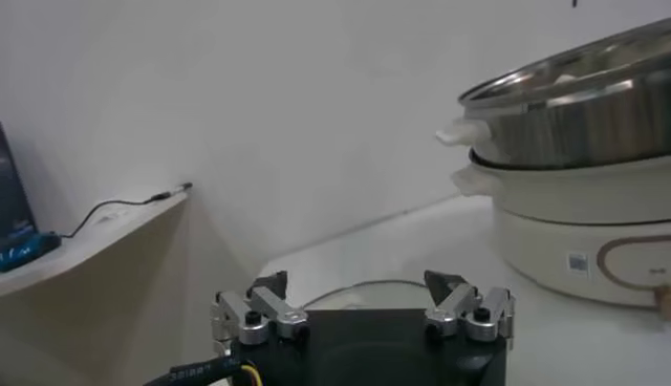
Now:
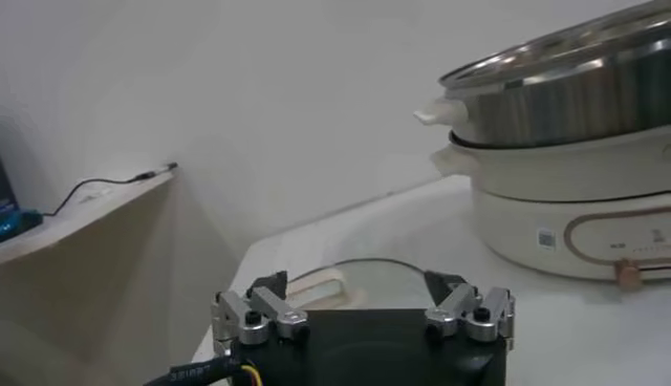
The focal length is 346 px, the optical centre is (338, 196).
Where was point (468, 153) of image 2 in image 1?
[490, 173]
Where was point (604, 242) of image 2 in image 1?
[640, 267]
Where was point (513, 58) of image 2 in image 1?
[532, 74]
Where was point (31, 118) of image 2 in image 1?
[52, 141]
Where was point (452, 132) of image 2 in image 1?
[472, 151]
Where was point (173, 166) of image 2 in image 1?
[188, 186]
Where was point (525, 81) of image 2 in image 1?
[550, 102]
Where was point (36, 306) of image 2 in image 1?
[52, 327]
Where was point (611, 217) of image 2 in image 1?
[648, 241]
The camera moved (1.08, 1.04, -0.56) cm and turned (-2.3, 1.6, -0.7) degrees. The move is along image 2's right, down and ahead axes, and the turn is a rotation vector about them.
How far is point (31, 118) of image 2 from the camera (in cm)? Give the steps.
In image 1: (52, 141)
Lens distortion: small
With the camera's turn undone = (52, 141) rotated by (2.3, -1.6, 0.7) degrees = (34, 121)
Disparity in x = 34 − 31 = 3 px, too small to triangulate
Depth by eye ≈ 68.8 cm
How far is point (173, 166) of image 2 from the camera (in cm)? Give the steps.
In image 1: (188, 186)
Lens distortion: small
With the camera's turn undone = (188, 186) rotated by (2.3, -1.6, 0.7) degrees = (176, 170)
Disparity in y = 170 − 166 = 4 px, too small to triangulate
Depth by eye ≈ 71.7 cm
